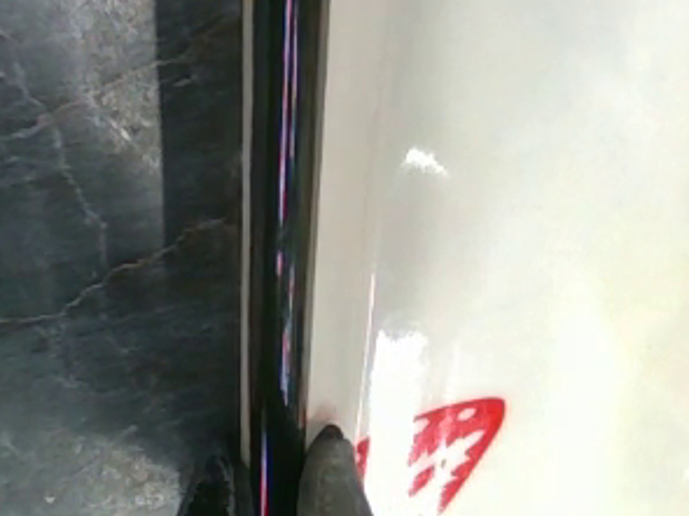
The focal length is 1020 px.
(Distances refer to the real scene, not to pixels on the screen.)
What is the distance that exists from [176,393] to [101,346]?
0.015 meters

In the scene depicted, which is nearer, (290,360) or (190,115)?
(190,115)

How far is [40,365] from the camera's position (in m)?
0.125

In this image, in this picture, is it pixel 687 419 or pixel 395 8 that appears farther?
pixel 687 419

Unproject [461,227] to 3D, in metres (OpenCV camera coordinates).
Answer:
(0.016, -0.004, 0.145)

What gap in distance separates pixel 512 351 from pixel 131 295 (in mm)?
66

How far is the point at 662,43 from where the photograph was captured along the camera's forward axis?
0.145 metres

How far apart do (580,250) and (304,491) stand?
0.064m

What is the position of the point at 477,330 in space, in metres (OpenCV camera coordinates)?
(0.020, 0.011, 0.157)

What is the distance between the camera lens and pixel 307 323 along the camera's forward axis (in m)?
0.141

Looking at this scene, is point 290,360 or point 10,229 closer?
point 10,229

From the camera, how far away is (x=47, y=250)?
0.118 meters

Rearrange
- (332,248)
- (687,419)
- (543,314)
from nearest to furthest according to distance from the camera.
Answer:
(332,248) < (543,314) < (687,419)

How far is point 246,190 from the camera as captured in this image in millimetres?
126

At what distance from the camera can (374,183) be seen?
0.440ft

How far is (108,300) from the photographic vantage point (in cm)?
12.5

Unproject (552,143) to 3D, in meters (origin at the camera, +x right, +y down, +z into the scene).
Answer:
(0.029, -0.016, 0.145)

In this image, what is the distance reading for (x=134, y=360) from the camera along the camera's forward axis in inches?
5.19

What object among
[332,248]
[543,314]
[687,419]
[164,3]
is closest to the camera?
[164,3]

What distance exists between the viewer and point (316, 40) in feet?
0.393

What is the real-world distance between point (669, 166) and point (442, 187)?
4.1cm

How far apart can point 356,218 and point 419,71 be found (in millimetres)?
21

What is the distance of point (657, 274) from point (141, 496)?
9.1cm
